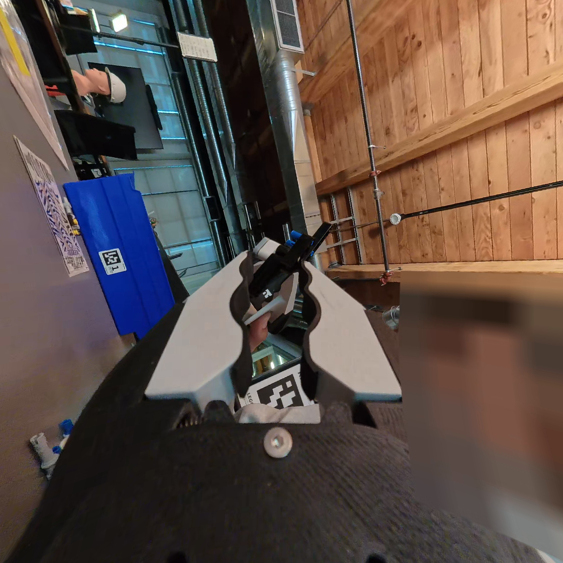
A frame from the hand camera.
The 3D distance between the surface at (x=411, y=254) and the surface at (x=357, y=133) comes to 1.65 metres.
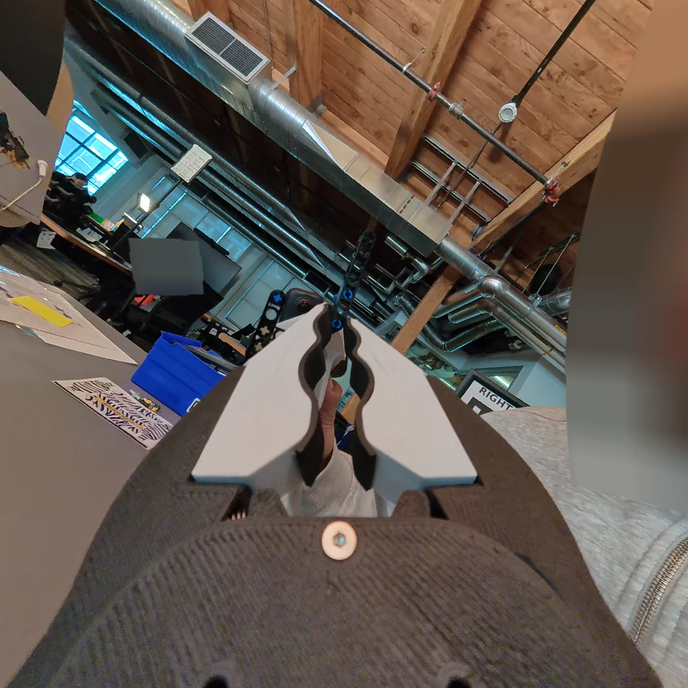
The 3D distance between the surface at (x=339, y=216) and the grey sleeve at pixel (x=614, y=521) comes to 4.87 metres.
